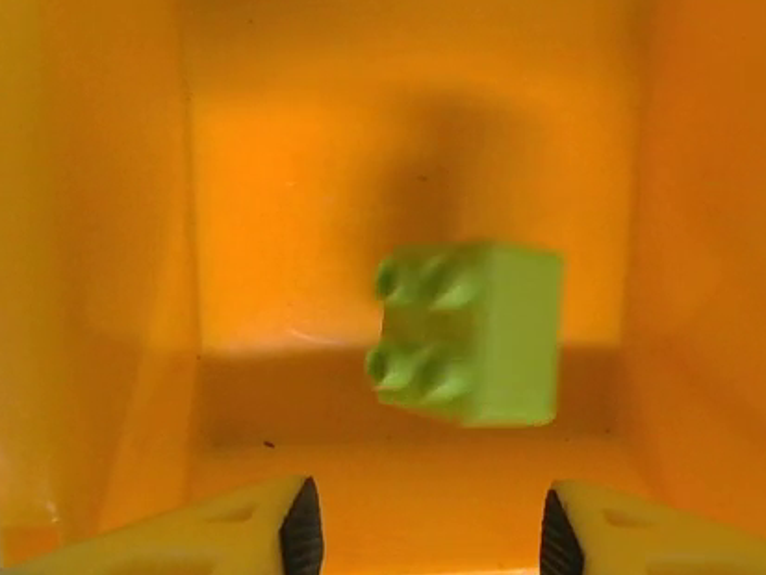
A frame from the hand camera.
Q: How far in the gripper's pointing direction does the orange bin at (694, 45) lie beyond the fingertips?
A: 7.7 centimeters.
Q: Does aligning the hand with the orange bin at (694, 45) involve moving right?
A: Yes.
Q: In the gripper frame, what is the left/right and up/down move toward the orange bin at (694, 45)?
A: 5.1 centimeters to the right; 4.5 centimeters up.
